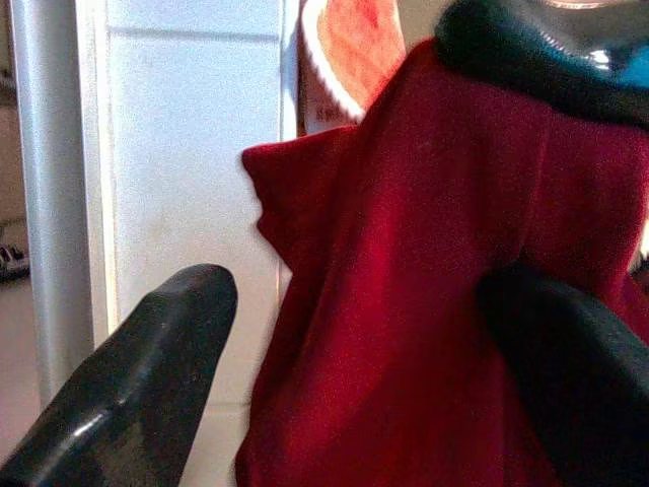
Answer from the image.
real distance point (x=533, y=132) to point (x=219, y=327):
7.8 centimeters
viewer distance to point (x=423, y=260):
8.9 centimeters
point (x=219, y=327)-to-point (x=225, y=138) depth gap:
25.5 centimeters
point (x=557, y=326) to point (x=593, y=32) dist:
5.7 centimeters
Euclidean distance point (x=352, y=390) to point (x=225, y=138):
30.1 centimeters
point (x=557, y=326) observed depth:
7.6 centimeters
lens-to-point (x=352, y=390) distance:
8.6 centimeters
